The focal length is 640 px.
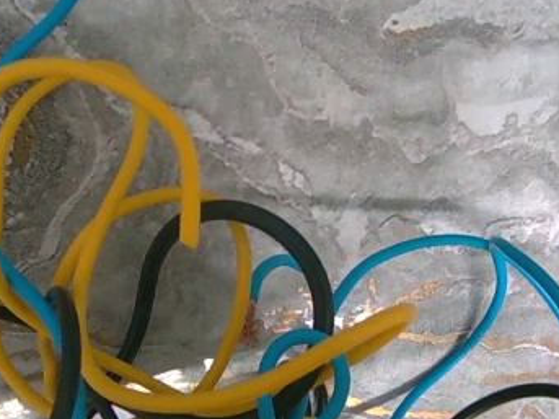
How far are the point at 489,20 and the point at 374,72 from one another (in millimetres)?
23

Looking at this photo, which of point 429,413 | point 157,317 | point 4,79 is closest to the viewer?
point 4,79

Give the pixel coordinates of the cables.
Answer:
[82,312]

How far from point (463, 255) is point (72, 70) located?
0.076m

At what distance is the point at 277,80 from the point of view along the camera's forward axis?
0.098m

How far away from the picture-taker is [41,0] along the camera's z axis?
85mm

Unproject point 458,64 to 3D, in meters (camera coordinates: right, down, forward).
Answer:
(0.030, -0.024, 0.108)

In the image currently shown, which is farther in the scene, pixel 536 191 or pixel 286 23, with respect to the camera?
pixel 536 191

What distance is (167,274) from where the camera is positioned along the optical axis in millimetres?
101

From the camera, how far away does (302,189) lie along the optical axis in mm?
105

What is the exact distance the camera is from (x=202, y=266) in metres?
0.103

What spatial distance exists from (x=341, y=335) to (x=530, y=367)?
0.234 ft

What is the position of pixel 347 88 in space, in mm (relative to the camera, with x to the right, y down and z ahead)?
(11, -19, 102)

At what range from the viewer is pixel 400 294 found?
11.7 centimetres

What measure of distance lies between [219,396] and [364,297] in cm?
4.5

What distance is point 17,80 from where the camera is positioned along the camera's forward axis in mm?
82

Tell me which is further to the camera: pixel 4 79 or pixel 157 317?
pixel 157 317

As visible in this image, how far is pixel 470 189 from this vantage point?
11.5 cm
